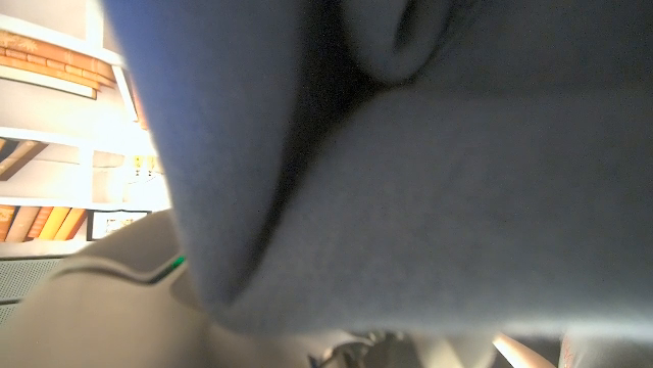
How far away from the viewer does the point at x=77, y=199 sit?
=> 0.460 metres.
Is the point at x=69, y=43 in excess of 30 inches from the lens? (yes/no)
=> No.
